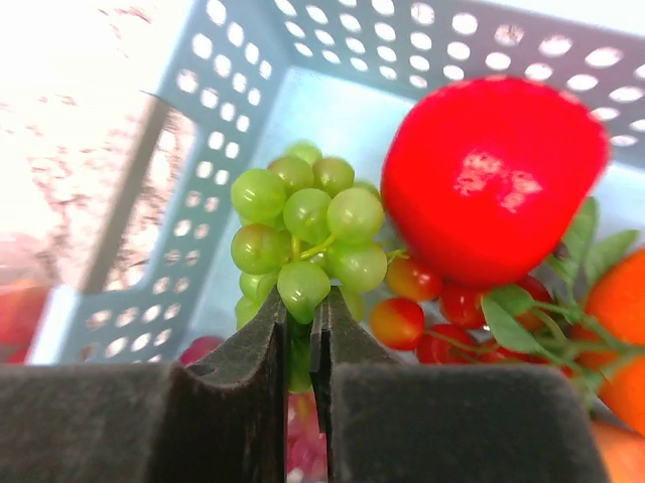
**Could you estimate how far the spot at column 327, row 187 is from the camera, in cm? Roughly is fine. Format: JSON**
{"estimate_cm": 15}

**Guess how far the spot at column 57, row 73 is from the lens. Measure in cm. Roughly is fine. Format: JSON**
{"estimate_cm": 26}

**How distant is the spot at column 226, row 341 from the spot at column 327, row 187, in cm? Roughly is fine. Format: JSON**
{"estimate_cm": 8}

